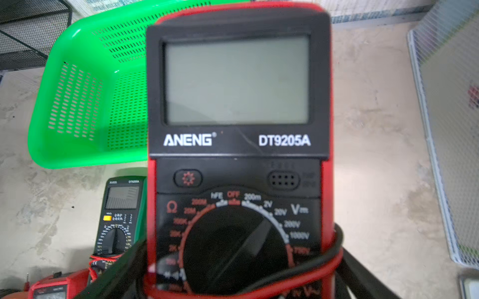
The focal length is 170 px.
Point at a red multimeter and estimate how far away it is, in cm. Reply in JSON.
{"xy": [228, 123], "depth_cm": 6.5}
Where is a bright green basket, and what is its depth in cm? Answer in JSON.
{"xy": [88, 125], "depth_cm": 34.5}
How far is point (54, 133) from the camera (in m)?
0.292
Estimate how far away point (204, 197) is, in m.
0.065
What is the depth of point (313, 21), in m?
0.062
